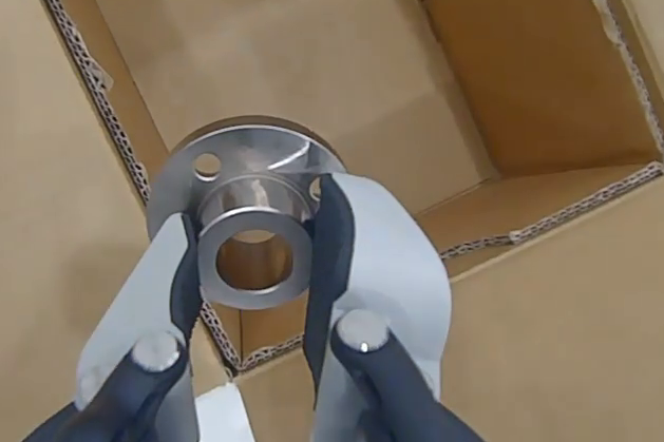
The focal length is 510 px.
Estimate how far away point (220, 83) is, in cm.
36.6
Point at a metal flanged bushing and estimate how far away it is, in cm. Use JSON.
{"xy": [242, 177], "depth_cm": 13.0}
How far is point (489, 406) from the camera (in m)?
0.171
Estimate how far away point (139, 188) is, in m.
0.218
